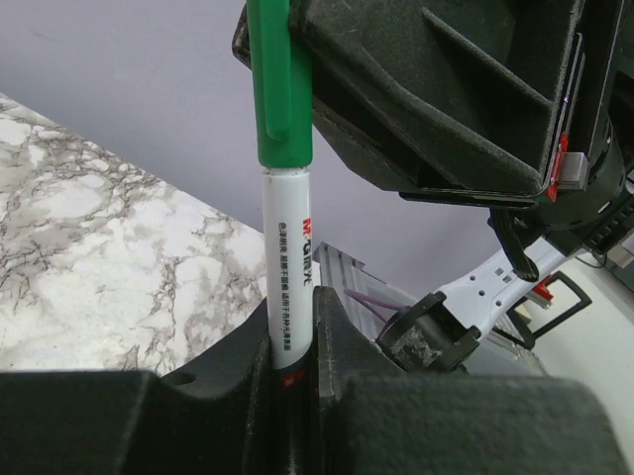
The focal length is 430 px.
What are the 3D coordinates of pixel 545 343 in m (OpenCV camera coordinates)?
(1.331, 0.621, 2.468)

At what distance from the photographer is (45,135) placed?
1.722ft

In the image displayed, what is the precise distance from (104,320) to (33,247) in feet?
0.312

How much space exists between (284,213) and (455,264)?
72.6cm

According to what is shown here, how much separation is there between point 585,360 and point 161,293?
2.470 m

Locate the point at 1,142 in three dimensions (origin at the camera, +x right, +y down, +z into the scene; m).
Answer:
(-0.344, -0.104, 0.468)

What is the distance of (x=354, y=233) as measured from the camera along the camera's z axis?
2.376 feet

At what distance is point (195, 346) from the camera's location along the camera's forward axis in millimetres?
404

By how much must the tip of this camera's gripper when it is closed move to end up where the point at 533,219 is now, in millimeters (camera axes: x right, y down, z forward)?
(121, -30, 77)

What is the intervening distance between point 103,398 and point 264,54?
6.2 cm

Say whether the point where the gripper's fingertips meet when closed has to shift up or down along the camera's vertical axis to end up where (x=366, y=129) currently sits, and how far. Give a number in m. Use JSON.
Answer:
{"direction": "up", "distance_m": 0.047}

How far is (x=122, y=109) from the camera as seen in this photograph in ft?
1.945

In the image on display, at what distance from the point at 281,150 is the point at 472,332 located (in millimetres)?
367

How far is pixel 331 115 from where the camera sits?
0.103 metres

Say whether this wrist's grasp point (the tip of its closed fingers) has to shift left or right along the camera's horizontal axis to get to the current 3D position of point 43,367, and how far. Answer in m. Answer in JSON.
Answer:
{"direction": "left", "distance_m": 0.191}

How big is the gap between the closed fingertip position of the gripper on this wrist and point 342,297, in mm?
490

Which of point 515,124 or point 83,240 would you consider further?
point 83,240

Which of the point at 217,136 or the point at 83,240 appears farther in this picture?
the point at 217,136

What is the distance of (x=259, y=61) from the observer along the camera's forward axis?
77mm

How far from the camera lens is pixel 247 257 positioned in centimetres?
57.7

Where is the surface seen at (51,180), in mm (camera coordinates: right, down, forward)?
(-290, -62, 467)

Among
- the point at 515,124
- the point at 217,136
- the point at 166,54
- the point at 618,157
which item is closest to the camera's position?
the point at 515,124

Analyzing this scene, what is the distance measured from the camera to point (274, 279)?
0.094 m

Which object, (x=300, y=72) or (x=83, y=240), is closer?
(x=300, y=72)

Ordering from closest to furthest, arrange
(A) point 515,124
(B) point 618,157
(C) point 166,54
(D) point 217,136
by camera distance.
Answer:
(A) point 515,124
(B) point 618,157
(C) point 166,54
(D) point 217,136

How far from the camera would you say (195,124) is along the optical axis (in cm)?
60.9

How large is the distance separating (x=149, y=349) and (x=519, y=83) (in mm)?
356
